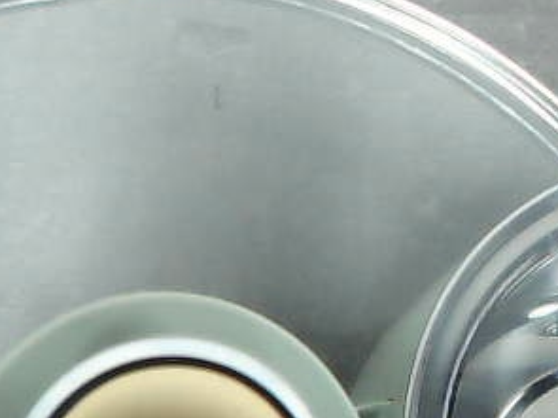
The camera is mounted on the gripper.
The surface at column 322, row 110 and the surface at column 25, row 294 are 8 inches apart.
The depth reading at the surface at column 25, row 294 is 17 inches.
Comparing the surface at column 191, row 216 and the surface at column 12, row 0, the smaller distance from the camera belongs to the surface at column 12, row 0.
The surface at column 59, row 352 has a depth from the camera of 5 inches.
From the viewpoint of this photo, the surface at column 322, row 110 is 20 inches away.
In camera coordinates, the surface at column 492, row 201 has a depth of 19 inches.
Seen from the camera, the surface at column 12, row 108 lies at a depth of 19 inches.
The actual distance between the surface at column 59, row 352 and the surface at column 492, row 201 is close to 16 inches.
